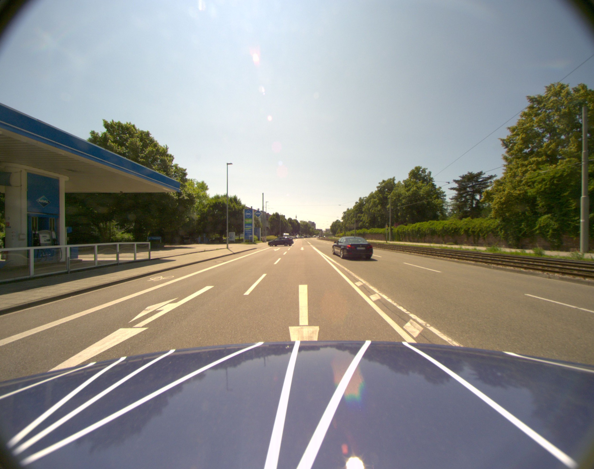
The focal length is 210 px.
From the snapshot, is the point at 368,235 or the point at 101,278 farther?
the point at 368,235

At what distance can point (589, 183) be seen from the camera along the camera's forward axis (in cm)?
1542

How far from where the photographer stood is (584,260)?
11.4 meters

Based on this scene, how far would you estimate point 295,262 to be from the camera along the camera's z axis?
12859 millimetres

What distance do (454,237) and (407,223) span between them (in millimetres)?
17448

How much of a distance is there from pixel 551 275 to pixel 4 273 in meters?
21.6

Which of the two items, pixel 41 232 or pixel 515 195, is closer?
pixel 41 232

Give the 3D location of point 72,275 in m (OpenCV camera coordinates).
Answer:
(-8.82, 1.51, 8.16)

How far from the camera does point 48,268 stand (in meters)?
10.3

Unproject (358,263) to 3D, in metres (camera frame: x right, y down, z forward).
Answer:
(3.24, 1.43, 11.12)

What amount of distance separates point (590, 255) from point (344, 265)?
16320 millimetres

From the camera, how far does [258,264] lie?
1240 centimetres

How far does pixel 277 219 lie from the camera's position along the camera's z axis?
79497 millimetres

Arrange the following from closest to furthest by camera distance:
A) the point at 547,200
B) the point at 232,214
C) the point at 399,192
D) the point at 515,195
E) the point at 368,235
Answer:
the point at 547,200 → the point at 515,195 → the point at 399,192 → the point at 232,214 → the point at 368,235

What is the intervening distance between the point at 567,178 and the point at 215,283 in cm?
2642

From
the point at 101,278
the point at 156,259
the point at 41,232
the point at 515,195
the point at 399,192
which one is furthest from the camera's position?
the point at 399,192

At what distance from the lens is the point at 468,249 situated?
63.6 feet

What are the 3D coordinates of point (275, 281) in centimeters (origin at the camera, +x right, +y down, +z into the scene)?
(-83, 165, 775)

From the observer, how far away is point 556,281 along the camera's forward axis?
6.95m

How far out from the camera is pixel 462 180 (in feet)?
162

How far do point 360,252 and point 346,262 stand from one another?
1347 millimetres

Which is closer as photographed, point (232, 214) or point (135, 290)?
point (135, 290)

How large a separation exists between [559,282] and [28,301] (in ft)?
51.6
